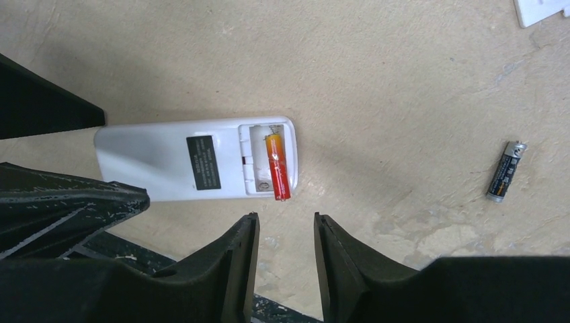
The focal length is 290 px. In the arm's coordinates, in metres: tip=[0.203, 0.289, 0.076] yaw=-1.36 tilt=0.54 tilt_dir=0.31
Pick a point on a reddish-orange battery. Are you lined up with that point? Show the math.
Reddish-orange battery: at (277, 164)
Spot straight below the gripper: (291, 188)
Offset right in the picture ≈ -0.009 m
Offset up in the picture ≈ 0.015 m
Picture right, in the arm's axes = (cos(yaw), sin(yaw)) = (cos(-1.36), sin(-1.36)) = (0.209, -0.978)
Picture up, in the arm's axes = (-sin(yaw), cos(yaw)) = (0.978, 0.209)
Move = offset right × picture right + offset up × picture up = -0.009 × (0.209, -0.978) + 0.015 × (0.978, 0.209) = (0.013, 0.012) m
New position = tip + move = (0.203, 0.289) + (0.013, 0.012) = (0.216, 0.301) m
Length of the move = √(0.013² + 0.012²) = 0.018 m
Lined up (within 0.02 m)? 0.018 < 0.02, so yes
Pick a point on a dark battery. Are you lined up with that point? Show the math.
Dark battery: at (515, 148)
Spot straight below the gripper: (291, 188)
Offset right in the picture ≈ 0.146 m
Offset up in the picture ≈ 0.025 m
Picture right, in the arm's axes = (cos(yaw), sin(yaw)) = (cos(-1.36), sin(-1.36)) = (0.209, -0.978)
Picture up, in the arm's axes = (-sin(yaw), cos(yaw)) = (0.978, 0.209)
Move = offset right × picture right + offset up × picture up = 0.146 × (0.209, -0.978) + 0.025 × (0.978, 0.209) = (0.055, -0.138) m
New position = tip + move = (0.203, 0.289) + (0.055, -0.138) = (0.258, 0.151) m
Length of the move = √(0.055² + (-0.138)²) = 0.149 m
Lined up (within 0.02 m)? 0.149 ≥ 0.02, so no
